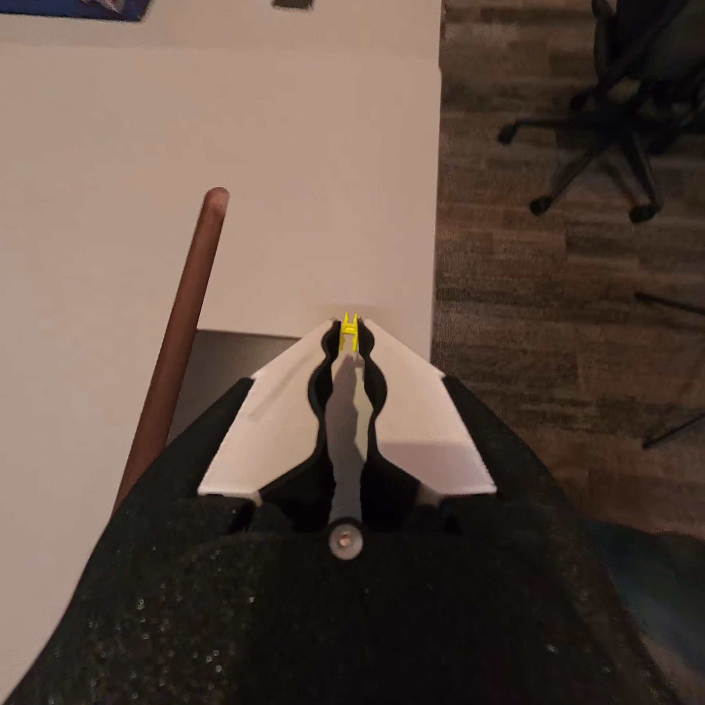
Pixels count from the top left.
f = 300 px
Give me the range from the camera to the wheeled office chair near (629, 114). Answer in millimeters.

1047

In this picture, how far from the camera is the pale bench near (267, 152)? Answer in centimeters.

24.3

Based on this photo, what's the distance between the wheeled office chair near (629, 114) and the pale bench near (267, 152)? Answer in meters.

1.487

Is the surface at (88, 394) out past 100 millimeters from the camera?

Yes

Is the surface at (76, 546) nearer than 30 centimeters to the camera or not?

Yes

